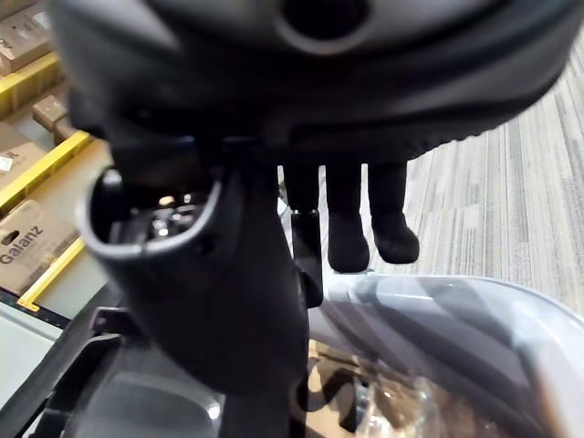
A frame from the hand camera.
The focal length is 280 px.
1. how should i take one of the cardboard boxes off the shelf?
support it from underneath with both hands
2. Can you tell me whether the spot at (137, 392) or the surface at (150, 16) is closer to the camera?
The surface at (150, 16)
3. If you measured from the camera, would the surface at (439, 177) or the surface at (224, 224) be closer?
The surface at (224, 224)
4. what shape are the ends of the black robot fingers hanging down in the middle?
they're rounded, like blunt fingertips.
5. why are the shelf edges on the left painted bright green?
they're not green, the shelf edges on the left are yellow.
6. The spot at (137, 392) from the surface at (439, 177), distance?
0.972 m
7. What is the depth value of the surface at (197, 177)?
0.047 m
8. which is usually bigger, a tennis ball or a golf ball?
a tennis ball
